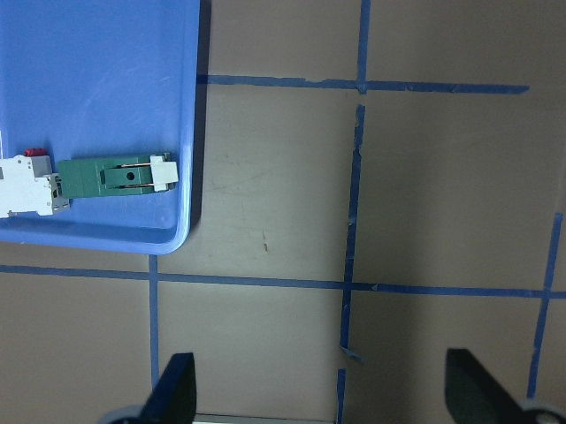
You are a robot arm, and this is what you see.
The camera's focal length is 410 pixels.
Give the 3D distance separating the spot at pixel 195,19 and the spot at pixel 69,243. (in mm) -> 293 mm
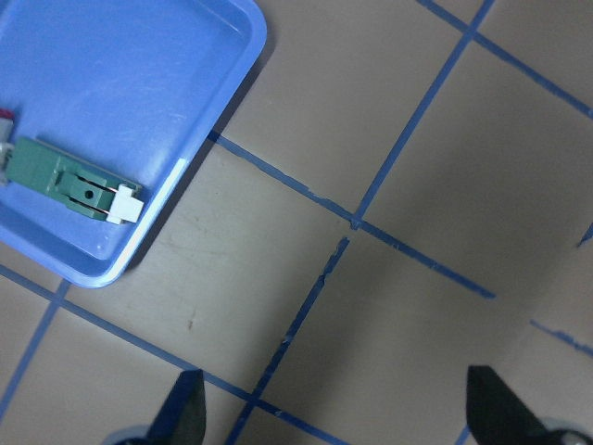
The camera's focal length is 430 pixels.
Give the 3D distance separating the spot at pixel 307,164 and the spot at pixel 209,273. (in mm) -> 162 mm
